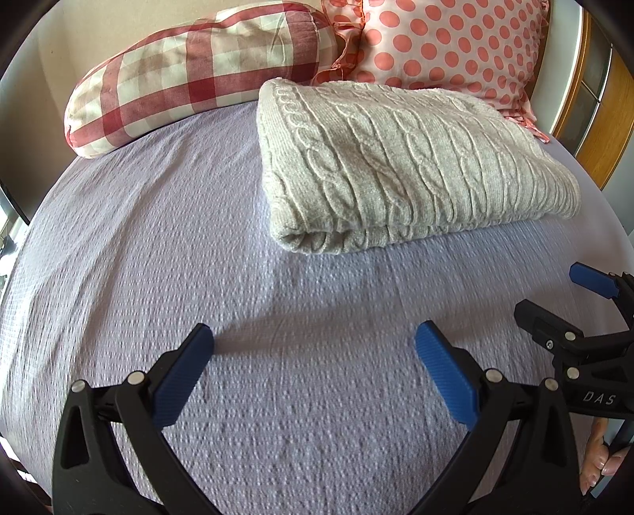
In camera coordinates, point column 167, row 145 has a depth of 23 cm.
Measured from the camera, point column 241, row 99 is 26 cm away.
Point column 226, row 159 and point column 306, row 247 sit about 14 cm from each other.
Of the two, point column 226, row 159 and point column 395, row 130, the one nearest the camera is point column 395, row 130.
The distance from the camera to point column 474, row 353 is 11 cm.
Between point column 306, row 247 and point column 371, row 382, the nearer to the camera turns out to be point column 371, row 382.
